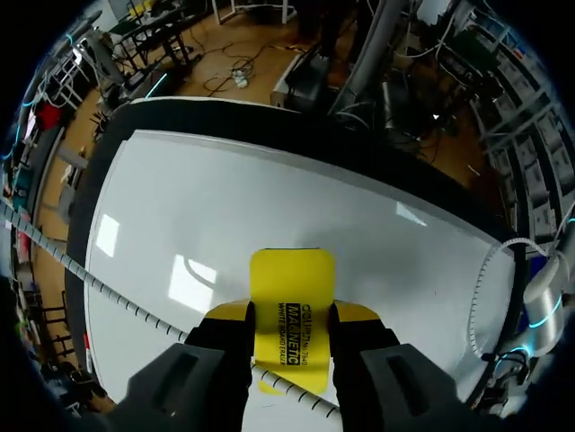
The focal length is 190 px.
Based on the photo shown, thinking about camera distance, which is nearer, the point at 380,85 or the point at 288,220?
the point at 288,220

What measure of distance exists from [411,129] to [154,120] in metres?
1.08

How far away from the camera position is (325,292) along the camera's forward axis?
0.318 feet

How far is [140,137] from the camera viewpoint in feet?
0.68

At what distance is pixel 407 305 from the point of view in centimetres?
18.2

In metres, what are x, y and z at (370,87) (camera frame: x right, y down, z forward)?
(0.430, -0.728, 0.788)

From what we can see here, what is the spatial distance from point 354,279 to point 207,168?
20.6cm

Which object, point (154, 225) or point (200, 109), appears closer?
point (154, 225)

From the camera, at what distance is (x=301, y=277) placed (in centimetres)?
9.9

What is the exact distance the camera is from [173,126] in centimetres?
21.3

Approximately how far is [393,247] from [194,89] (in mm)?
1779

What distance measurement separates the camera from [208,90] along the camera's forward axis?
3.832ft

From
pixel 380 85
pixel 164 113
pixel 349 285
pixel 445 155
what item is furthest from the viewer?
pixel 445 155

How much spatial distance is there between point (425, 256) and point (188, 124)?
1.199ft

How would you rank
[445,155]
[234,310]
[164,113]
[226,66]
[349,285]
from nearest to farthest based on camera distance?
[234,310] → [349,285] → [164,113] → [445,155] → [226,66]

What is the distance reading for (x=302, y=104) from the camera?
0.80 metres

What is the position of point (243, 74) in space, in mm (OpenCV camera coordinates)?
(-407, -1208, 1186)

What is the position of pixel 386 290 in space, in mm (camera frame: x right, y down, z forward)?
(107, 79, 185)

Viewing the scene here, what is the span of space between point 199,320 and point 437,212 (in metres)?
0.33

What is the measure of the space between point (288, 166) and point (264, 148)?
0.04m

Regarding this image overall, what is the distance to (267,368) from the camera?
8.9 cm

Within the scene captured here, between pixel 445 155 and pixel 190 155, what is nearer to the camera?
pixel 190 155

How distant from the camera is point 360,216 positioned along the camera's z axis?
0.652ft
